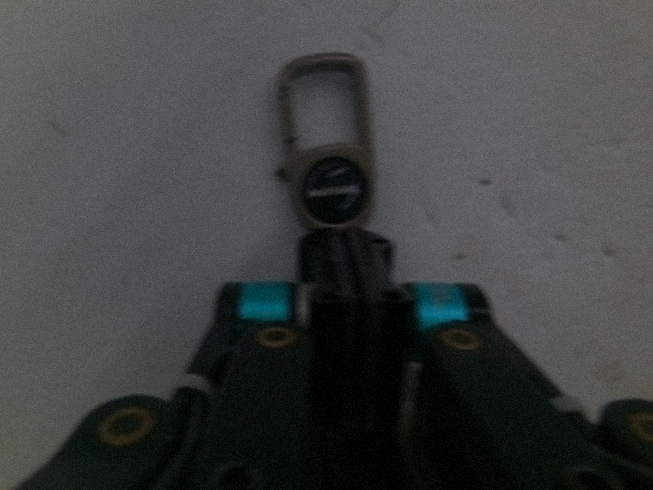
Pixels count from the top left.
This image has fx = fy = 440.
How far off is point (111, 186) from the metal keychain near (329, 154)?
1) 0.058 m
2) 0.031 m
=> 1) 0.058 m
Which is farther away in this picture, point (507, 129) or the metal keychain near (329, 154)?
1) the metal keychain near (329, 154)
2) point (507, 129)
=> 2) point (507, 129)
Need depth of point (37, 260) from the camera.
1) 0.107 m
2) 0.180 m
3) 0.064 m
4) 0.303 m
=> 1) 0.107 m
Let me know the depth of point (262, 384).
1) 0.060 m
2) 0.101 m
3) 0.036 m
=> 1) 0.060 m
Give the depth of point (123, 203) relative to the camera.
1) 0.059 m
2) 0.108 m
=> 2) 0.108 m
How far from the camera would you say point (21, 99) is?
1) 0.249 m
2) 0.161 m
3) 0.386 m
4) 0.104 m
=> 4) 0.104 m
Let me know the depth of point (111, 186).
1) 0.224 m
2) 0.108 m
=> 2) 0.108 m
